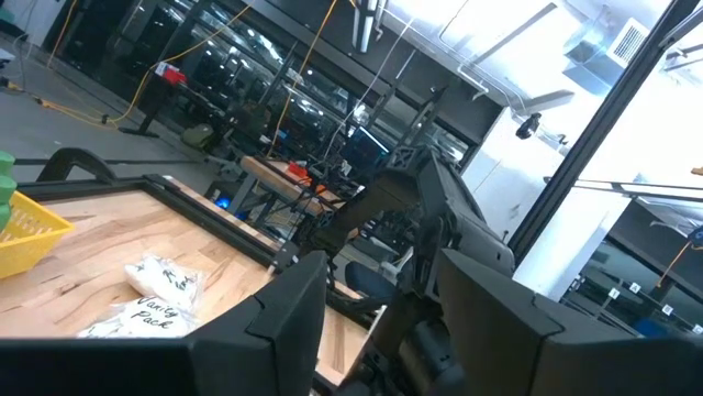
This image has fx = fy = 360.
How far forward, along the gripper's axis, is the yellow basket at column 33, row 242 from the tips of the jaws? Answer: Around 200 mm to go.
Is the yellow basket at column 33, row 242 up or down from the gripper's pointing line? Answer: Shift down.
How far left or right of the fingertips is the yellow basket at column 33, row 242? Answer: Maybe 312 mm to the left.
